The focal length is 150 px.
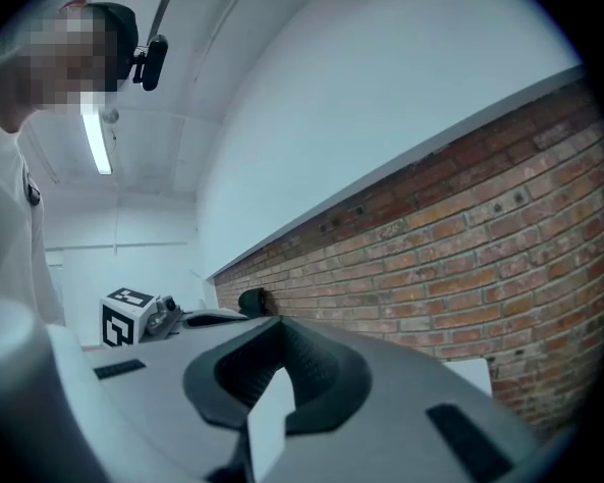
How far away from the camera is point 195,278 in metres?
2.05

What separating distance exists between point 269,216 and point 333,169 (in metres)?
0.40

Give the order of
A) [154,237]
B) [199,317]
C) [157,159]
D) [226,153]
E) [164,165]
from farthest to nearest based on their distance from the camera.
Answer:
[154,237]
[164,165]
[157,159]
[226,153]
[199,317]

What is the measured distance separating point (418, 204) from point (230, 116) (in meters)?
1.74

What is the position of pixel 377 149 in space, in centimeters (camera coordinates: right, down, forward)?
(22.2, -26.7, 39.0)

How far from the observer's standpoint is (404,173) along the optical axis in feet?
1.50

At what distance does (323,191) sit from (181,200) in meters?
2.86

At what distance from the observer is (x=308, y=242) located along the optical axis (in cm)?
78.3

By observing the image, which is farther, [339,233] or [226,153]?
[226,153]

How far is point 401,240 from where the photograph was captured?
18.91 inches

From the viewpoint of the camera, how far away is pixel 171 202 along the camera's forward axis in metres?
2.11

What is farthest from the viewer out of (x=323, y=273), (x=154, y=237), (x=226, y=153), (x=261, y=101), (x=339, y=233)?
(x=154, y=237)

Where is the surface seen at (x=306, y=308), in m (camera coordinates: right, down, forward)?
(0.025, 0.364, 0.800)

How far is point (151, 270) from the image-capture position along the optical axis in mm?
1634

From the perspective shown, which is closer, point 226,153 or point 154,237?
point 226,153

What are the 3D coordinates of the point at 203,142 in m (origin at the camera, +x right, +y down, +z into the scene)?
(-1.230, -1.275, 1.532)

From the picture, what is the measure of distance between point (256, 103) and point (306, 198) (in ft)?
3.08

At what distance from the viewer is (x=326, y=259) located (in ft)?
2.32

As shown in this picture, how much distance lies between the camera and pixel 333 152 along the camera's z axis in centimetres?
49.3

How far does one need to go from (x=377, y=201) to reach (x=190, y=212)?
2877mm

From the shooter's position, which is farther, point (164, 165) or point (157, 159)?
point (164, 165)

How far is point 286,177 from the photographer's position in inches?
26.31

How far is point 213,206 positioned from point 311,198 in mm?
1415
